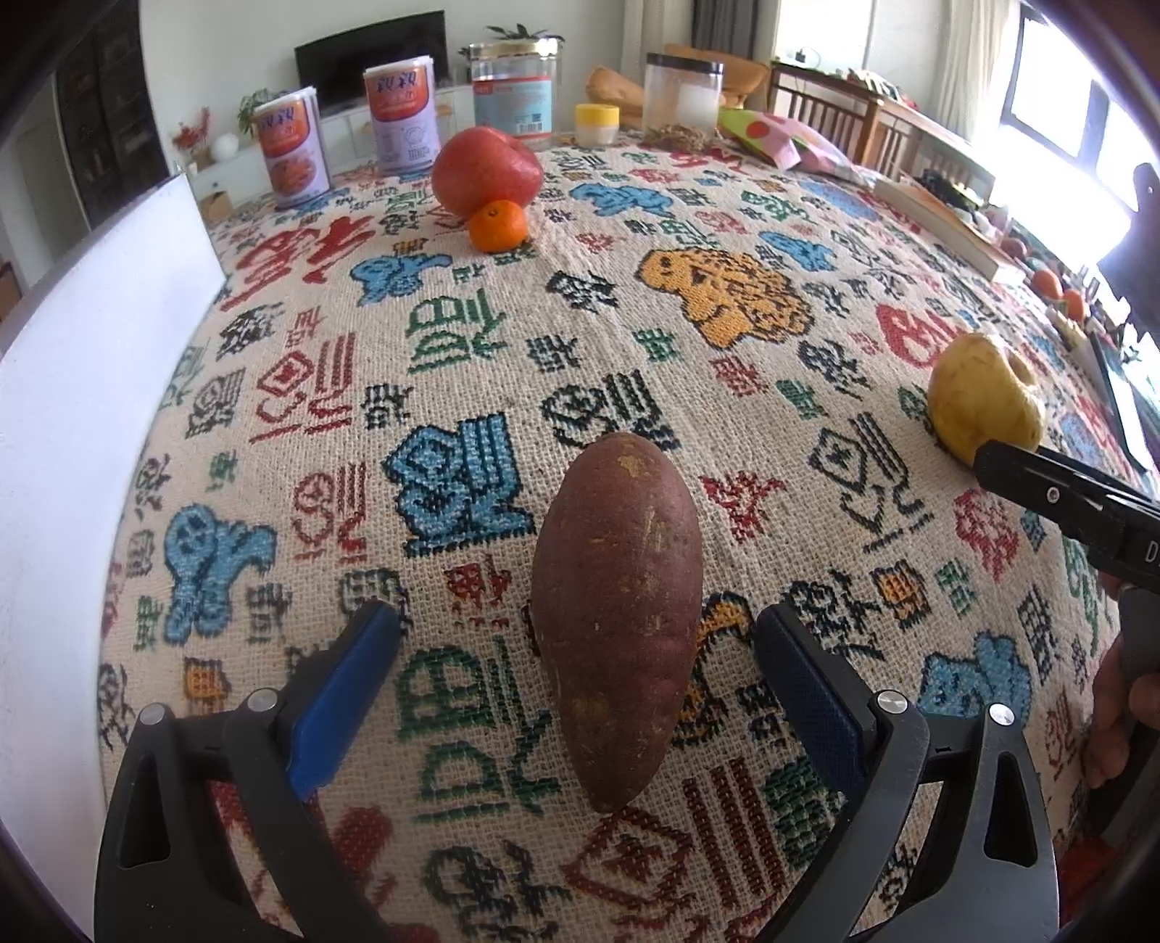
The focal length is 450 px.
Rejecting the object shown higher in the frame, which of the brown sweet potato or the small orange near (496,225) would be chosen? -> the brown sweet potato
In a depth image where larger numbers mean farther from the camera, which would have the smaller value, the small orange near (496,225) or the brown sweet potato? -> the brown sweet potato
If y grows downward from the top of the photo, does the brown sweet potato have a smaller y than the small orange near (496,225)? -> no
